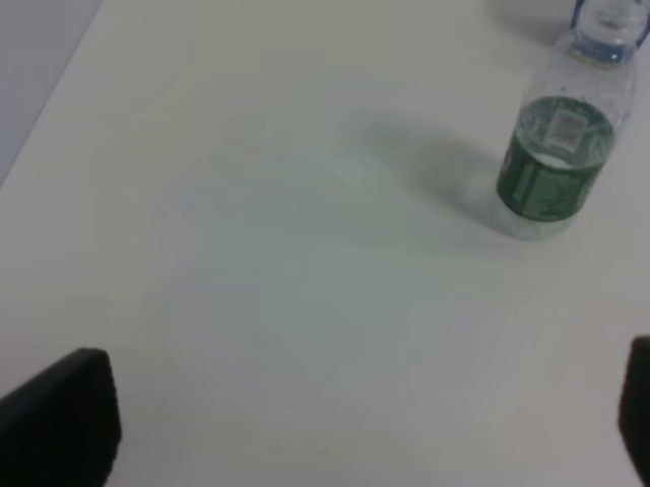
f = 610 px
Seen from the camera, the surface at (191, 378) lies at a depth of 0.35 meters.
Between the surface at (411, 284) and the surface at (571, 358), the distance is 0.10 meters.
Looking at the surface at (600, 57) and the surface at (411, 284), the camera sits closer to the surface at (600, 57).
